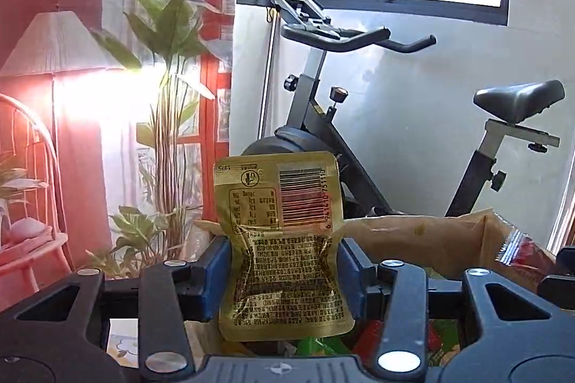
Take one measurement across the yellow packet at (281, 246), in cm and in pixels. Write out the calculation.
True span ≈ 6.7 cm
Endpoints: (277, 154), (287, 339)
Span in the image = √((287 − 277)² + (339 − 154)²) = 185 px
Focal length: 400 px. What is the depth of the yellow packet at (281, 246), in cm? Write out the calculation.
Depth = focal length × true span ÷ span in the image = 400 × 6.7 ÷ 185 = 14.5 cm
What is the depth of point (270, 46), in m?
1.587
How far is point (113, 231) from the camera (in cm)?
87.5
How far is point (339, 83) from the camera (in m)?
1.486
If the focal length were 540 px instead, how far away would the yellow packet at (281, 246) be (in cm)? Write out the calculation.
Depth = focal length × true span ÷ span in the image = 540 × 6.7 ÷ 185 = 19.6 cm
